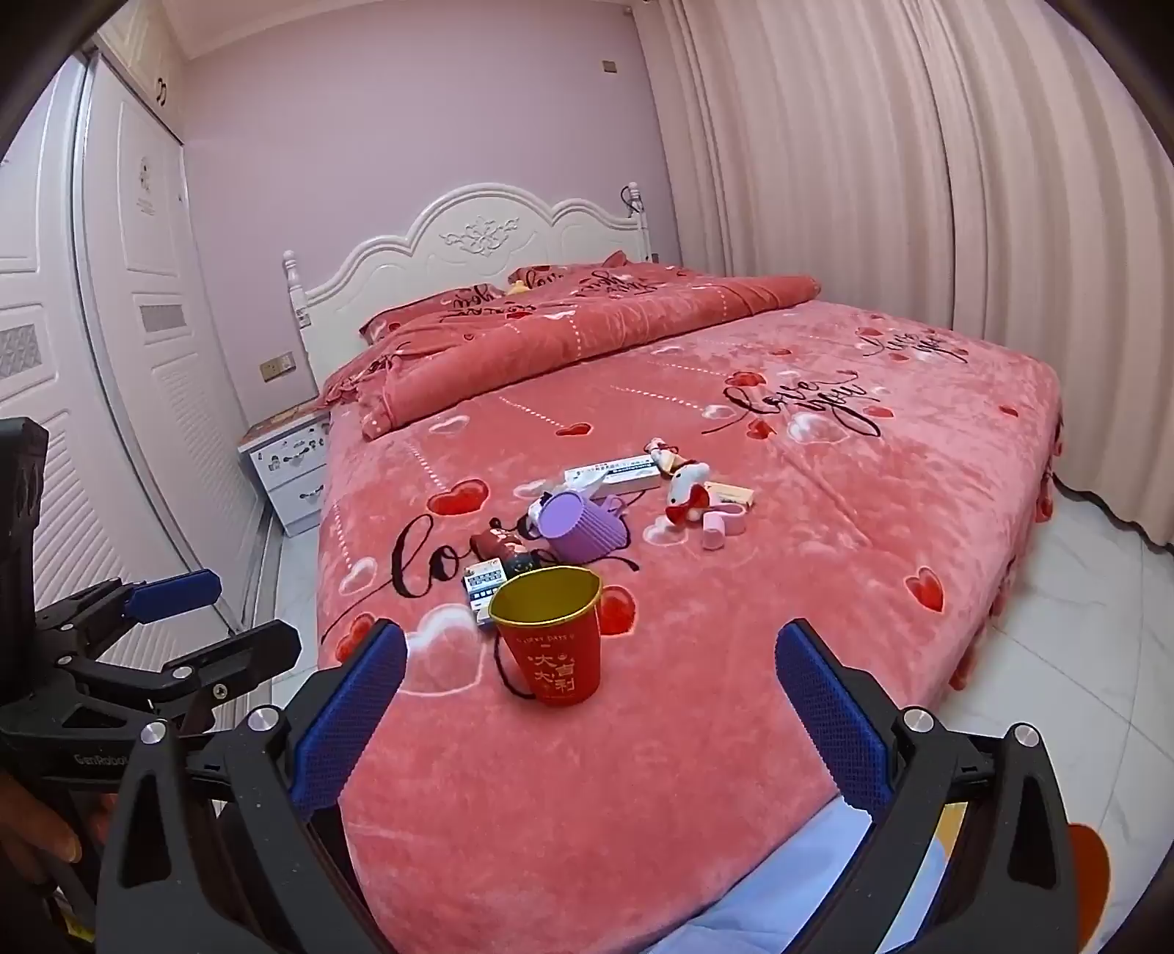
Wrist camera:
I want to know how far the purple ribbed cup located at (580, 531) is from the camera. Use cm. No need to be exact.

42 centimetres, roughly.

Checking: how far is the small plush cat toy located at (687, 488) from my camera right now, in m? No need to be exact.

Roughly 0.45 metres from the viewpoint.

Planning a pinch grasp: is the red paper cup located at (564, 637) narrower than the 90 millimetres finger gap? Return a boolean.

True

